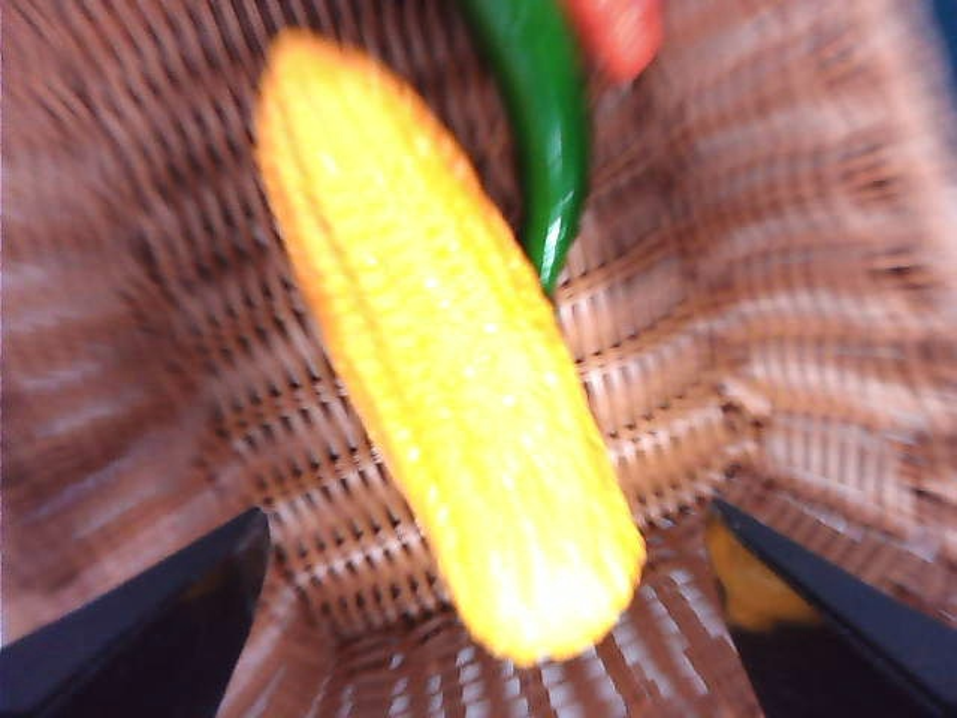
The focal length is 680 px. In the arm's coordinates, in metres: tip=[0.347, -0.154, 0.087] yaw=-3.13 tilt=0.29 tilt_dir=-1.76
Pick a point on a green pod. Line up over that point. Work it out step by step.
Green pod: pixel (527, 38)
Going straight down, the gripper lands at: (494, 518)
Offset right in the picture ≈ 0.009 m
Offset up in the picture ≈ 0.094 m
Picture right, in the arm's axes = (cos(yaw), sin(yaw)) = (cos(-3.13), sin(-3.13)) = (-1.000, -0.012)
Picture up, in the arm's axes = (-sin(yaw), cos(yaw)) = (0.012, -1.000)
Move = offset right · picture right + offset up · picture up = 0.009 · (-1.000, -0.012) + 0.094 · (0.012, -1.000) = (-0.008, -0.094) m
Target = tip + move = (0.347, -0.154) + (-0.008, -0.094) = (0.339, -0.248) m
Length of the move = √((-0.008)² + (-0.094)²) = 0.094 m
Already lined up (within 0.02 m)? 0.094 ≥ 0.02, so no
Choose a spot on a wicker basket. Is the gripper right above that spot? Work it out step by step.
Wicker basket: pixel (758, 307)
Going straight down, the gripper lands at: (494, 518)
Offset right in the picture ≈ 0.066 m
Offset up in the picture ≈ 0.039 m
Picture right, in the arm's axes = (cos(yaw), sin(yaw)) = (cos(-3.13), sin(-3.13)) = (-1.000, -0.012)
Picture up, in the arm's axes = (-sin(yaw), cos(yaw)) = (0.012, -1.000)
Move = offset right · picture right + offset up · picture up = 0.066 · (-1.000, -0.012) + 0.039 · (0.012, -1.000) = (-0.066, -0.040) m
Target = tip + move = (0.347, -0.154) + (-0.066, -0.040) = (0.281, -0.194) m
Length of the move = √((-0.066)² + (-0.040)²) = 0.077 m
Lined up (within 0.02 m)? 0.077 ≥ 0.02, so no
